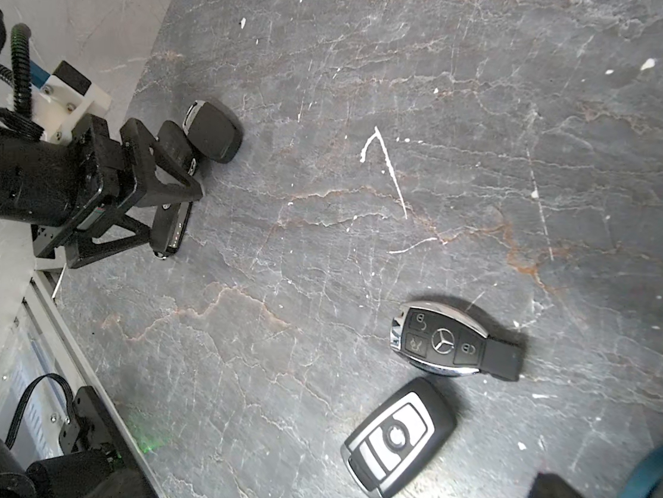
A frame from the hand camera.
For this image, determine the depth of point <643, 275>. Answer: 18.8 centimetres
Determine the distance from point <656, 44> to point <180, 281>. Answer: 38.0 centimetres
In this picture, how far from the camera is point <656, 44>? Answer: 20.2 centimetres
From where this photo was taken, how far away is point <311, 120>? Answer: 32.5 centimetres
Find the distance between point <302, 232> and the camera. Answer: 31.0 centimetres
